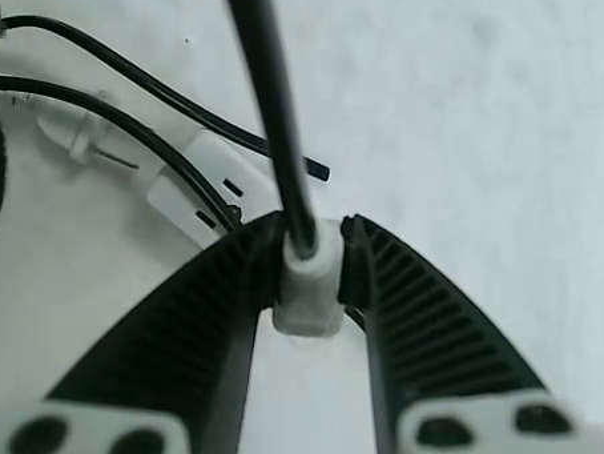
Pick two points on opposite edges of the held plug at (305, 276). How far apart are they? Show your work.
Physical size ≈ 1.2 cm
Opposite edges: (282, 276), (341, 276)
Size in pixels = 341 - 282 = 59 px
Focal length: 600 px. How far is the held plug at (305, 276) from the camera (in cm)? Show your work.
Distance = focal length × physical size / size in pixels = 600 × 1.2 / 59 = 12.2 cm
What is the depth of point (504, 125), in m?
0.198
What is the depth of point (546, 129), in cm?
19.8
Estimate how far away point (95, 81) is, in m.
0.196
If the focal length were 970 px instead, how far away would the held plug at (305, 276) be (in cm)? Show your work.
Distance = focal length × physical size / size in pixels = 970 × 1.2 / 59 = 19.7 cm
